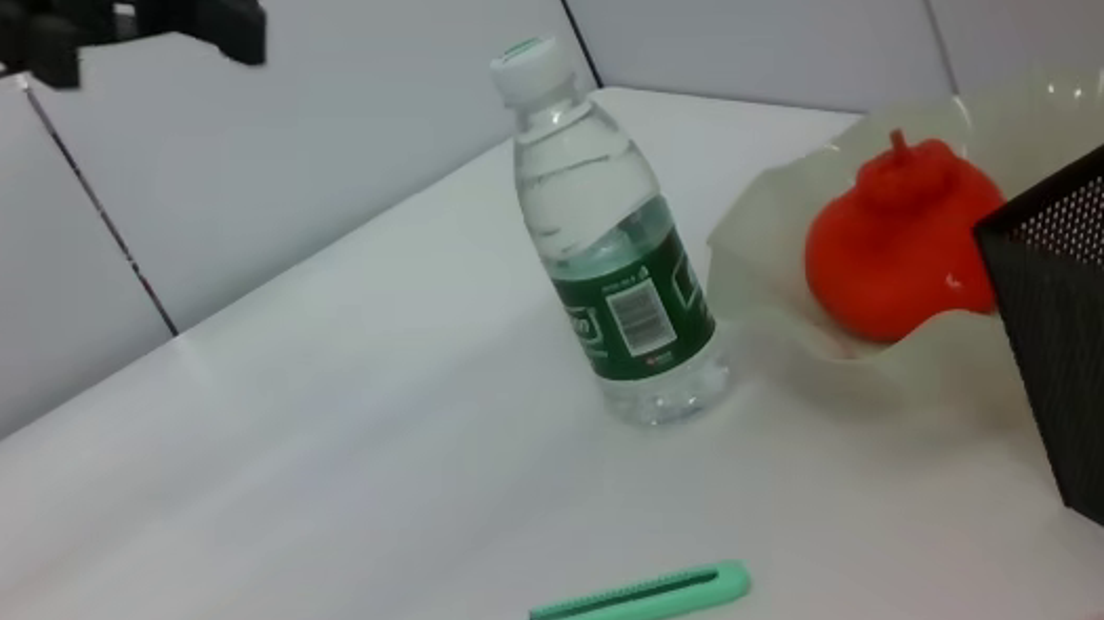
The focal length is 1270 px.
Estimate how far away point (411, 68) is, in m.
1.012
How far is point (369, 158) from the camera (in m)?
1.014
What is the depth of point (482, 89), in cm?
103.7
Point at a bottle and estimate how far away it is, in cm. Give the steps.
Pixel: (612, 270)
Edge pixels: (517, 45), (688, 415)
Apparent size = √((688 − 517)² + (415 − 45)²) = 408 px
Actual size ≈ 18.0 cm
Distance from the camera = focal length × actual size / apparent size = 1270 × 18.0 / 408 = 56.0 cm
